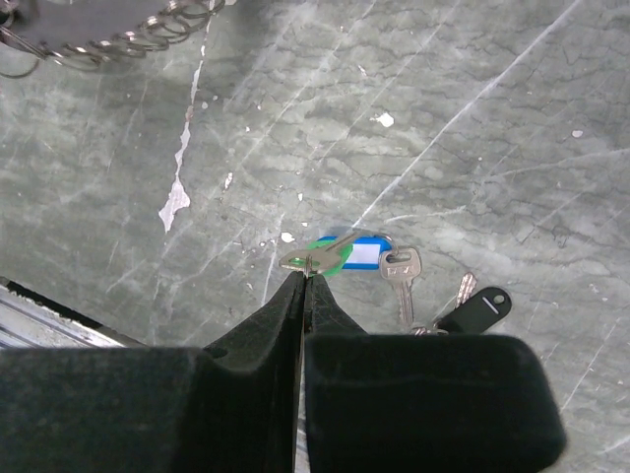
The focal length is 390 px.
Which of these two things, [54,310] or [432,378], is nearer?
[432,378]

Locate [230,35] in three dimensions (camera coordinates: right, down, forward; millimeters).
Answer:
(-53, -114, 223)

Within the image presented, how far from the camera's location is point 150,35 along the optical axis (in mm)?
178

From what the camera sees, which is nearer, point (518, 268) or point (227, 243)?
point (518, 268)

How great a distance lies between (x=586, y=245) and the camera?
213 mm

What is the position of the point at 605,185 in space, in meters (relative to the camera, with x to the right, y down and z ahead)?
(0.150, -0.025, 0.202)

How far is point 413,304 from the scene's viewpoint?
246 mm

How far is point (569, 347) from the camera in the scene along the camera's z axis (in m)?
0.232

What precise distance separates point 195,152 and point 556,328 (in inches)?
9.78

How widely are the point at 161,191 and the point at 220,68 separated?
3.61 inches

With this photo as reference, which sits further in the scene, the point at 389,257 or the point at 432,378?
the point at 389,257

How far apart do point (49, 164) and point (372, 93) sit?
23.6 centimetres

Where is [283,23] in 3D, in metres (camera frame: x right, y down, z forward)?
(-0.021, -0.117, 0.214)

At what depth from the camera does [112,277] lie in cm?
29.5

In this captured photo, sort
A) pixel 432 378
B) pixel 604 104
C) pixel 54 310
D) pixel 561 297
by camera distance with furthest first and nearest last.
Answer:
pixel 54 310, pixel 561 297, pixel 604 104, pixel 432 378

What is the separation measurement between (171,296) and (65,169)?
4.65 inches

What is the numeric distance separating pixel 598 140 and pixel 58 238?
0.364m

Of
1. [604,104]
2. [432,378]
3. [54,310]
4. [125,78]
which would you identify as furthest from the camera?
[54,310]

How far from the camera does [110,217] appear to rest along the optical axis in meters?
0.279

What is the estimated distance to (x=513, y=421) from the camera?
1.44 inches

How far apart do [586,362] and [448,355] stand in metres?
0.251

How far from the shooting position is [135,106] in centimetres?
24.9

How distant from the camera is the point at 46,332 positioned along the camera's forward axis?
32.8 cm
